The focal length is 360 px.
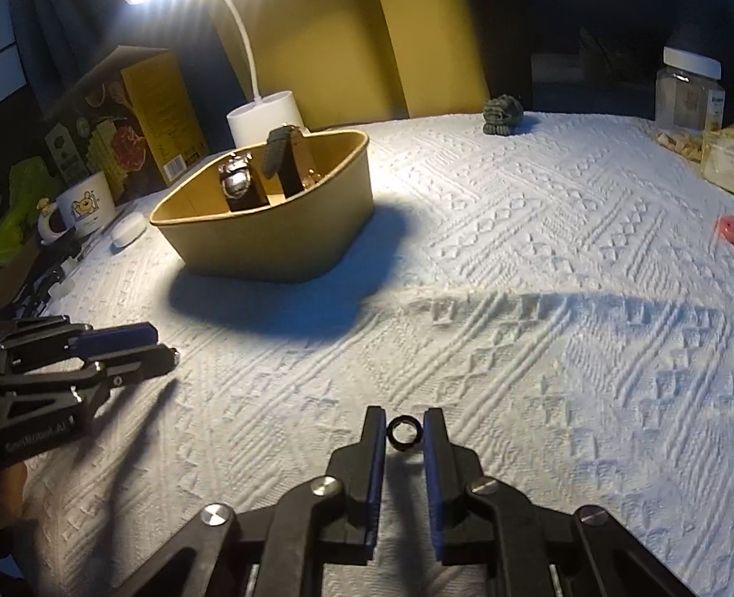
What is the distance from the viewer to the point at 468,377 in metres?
0.14

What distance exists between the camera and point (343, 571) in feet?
0.31

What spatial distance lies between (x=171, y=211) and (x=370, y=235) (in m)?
0.17

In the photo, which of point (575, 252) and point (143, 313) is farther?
point (143, 313)

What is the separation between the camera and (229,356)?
0.18m

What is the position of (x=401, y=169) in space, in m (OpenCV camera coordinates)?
(0.029, -0.115, 0.303)

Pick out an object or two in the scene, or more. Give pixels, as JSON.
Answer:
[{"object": "dark ring", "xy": [403, 433]}]

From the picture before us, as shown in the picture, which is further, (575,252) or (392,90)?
(392,90)

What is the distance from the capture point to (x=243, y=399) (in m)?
0.16

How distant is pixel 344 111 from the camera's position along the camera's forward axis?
44.8 cm

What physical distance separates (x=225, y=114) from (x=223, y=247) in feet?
1.46

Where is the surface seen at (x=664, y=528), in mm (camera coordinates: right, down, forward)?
(98, 77, 69)

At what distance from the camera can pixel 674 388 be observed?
0.10m

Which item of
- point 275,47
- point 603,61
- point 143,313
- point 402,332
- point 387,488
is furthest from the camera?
point 275,47

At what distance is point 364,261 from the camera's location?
21.4 cm

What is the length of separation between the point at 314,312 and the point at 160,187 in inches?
18.08

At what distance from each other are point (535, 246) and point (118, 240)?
0.43 m

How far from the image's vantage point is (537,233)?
0.19m
